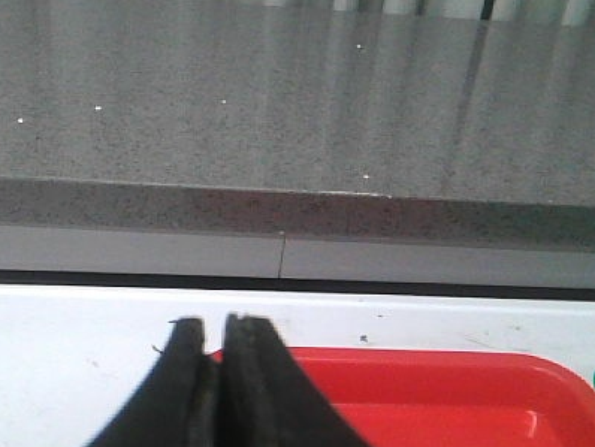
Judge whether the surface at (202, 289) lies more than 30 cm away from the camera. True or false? True
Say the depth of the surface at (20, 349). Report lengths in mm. It's roughly 511 mm from the lens.
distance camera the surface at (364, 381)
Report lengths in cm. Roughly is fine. 50 cm or so.
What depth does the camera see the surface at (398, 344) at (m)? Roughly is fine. The depth is 0.57 m.
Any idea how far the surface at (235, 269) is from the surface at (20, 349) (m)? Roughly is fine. They're about 0.18 m apart.
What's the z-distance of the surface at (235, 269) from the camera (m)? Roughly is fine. Estimated at 0.61 m.
